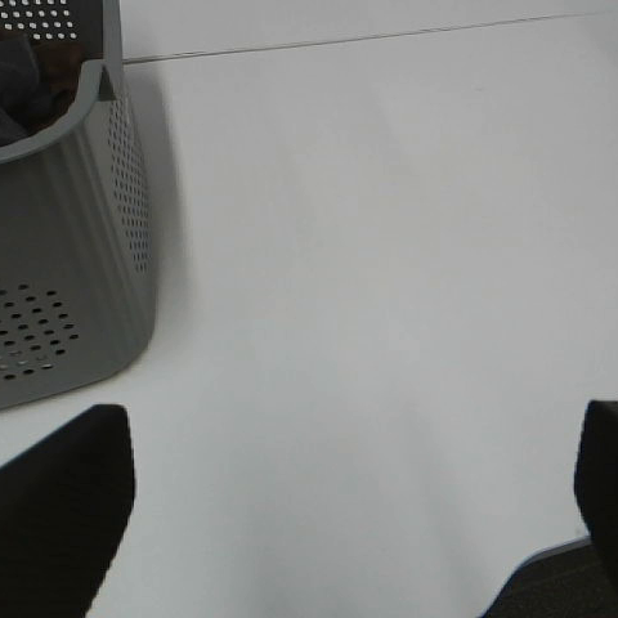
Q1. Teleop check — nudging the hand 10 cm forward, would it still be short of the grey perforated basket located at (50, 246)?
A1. yes

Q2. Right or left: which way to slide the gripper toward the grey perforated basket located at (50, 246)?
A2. left

